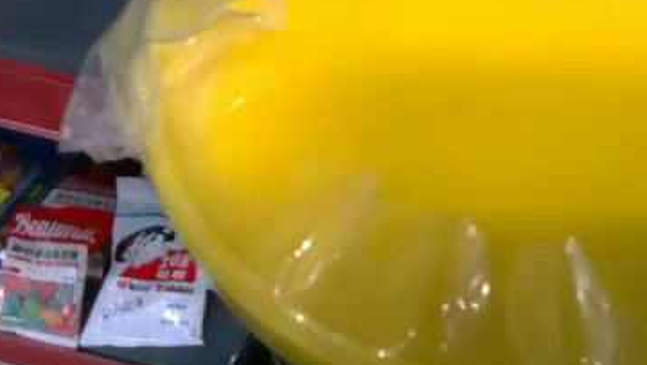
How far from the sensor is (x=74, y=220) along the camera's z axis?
2.539 ft

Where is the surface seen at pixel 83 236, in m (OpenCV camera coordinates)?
(-0.291, 0.069, 0.757)

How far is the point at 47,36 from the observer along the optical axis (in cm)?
39.5

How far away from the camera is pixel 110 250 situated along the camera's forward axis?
753 millimetres

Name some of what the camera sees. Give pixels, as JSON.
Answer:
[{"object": "yellow-lidded chip can", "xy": [534, 150]}]

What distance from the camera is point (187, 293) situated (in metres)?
0.718

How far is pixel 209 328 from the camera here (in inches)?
28.31

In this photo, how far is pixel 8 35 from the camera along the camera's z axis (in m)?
0.393

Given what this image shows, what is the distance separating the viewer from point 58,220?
774 millimetres

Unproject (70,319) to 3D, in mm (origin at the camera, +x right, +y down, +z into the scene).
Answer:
(-293, 162, 715)

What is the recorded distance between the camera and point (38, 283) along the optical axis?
28.92 inches
